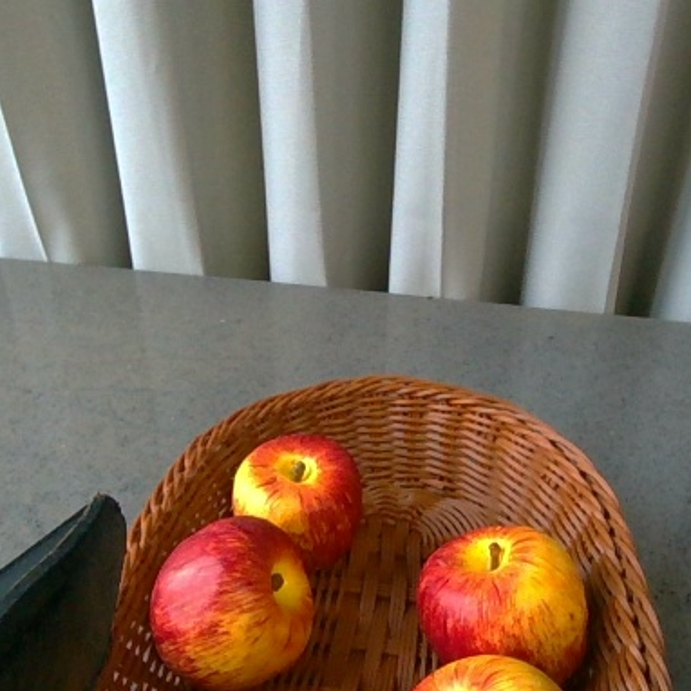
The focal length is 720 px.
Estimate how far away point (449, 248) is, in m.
0.67
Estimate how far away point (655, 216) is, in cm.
65.4
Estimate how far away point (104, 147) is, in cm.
72.0
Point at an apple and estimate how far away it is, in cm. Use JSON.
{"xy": [230, 603], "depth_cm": 29.1}
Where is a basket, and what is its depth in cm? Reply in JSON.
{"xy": [456, 460], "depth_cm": 44.2}
